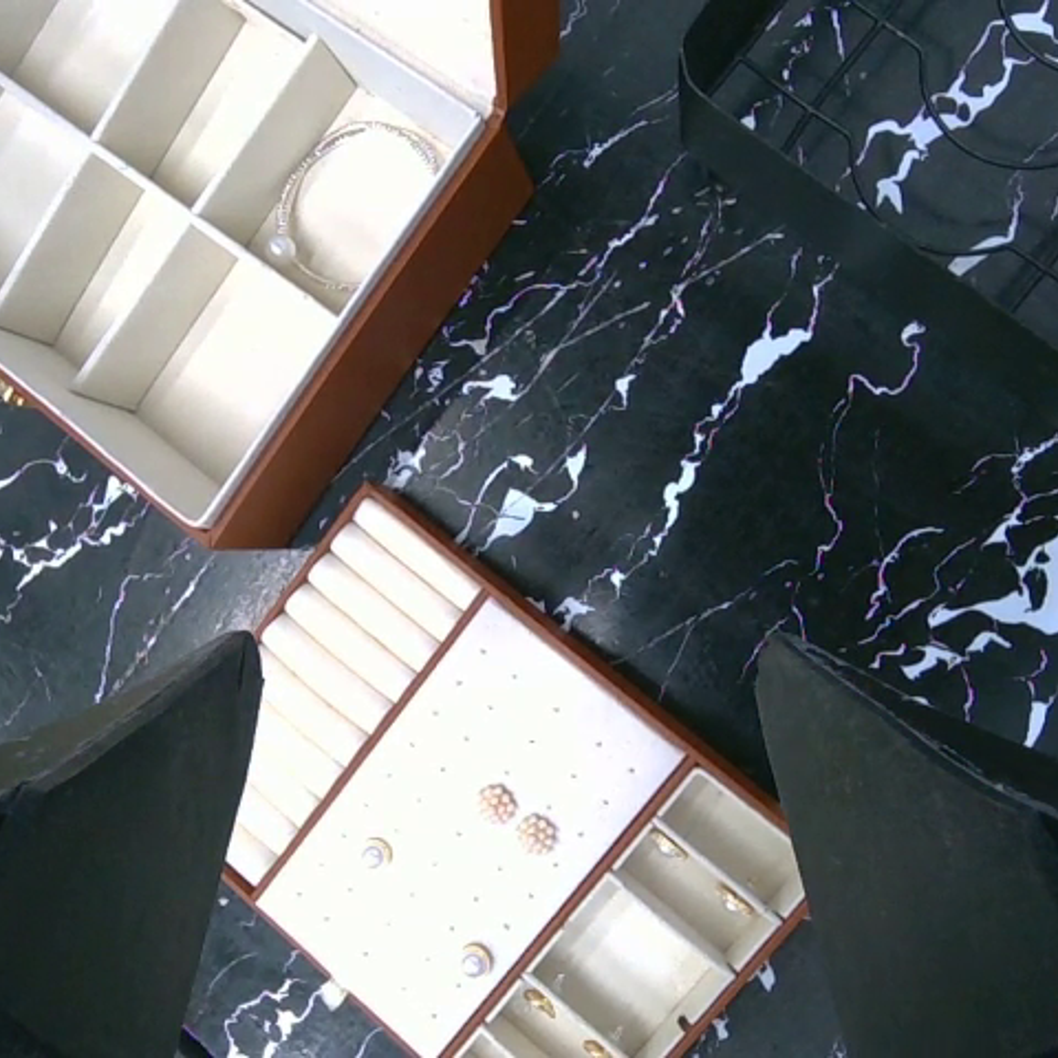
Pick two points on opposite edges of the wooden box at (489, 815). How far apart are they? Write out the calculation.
True size ~ 15.4 cm
Endpoints: (346, 988), (611, 669)
Size in pixels = sqrt((611 - 346)**2 + (988 - 669)**2) = 415 px
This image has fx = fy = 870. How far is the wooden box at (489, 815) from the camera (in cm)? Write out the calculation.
Distance = focal length * true size / size in pixels = 870 * 15.4 / 415 = 32.3 cm
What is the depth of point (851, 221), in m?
0.25
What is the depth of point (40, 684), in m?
0.37
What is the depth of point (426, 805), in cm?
31.2
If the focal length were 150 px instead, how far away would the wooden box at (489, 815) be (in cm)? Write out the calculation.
Distance = focal length * true size / size in pixels = 150 * 15.4 / 415 = 5.6 cm
